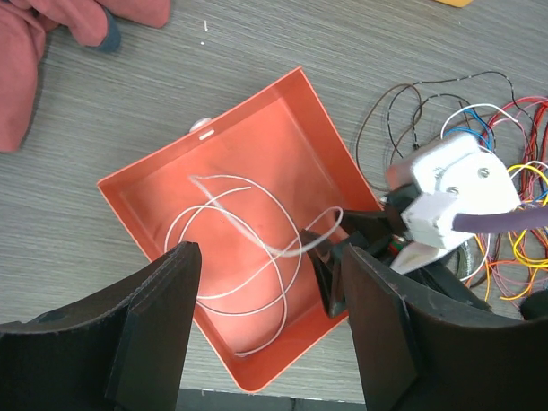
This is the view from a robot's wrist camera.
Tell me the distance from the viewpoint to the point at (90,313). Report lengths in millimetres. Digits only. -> 74
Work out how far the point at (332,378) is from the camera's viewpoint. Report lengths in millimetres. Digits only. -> 345
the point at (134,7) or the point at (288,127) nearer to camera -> point at (134,7)
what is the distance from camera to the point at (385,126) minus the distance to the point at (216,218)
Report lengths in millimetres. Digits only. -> 50
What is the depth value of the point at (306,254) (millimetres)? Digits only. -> 345
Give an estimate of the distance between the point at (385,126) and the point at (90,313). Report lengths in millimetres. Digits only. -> 356
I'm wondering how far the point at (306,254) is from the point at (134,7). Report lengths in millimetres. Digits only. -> 262
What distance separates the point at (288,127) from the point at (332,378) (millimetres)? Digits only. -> 251
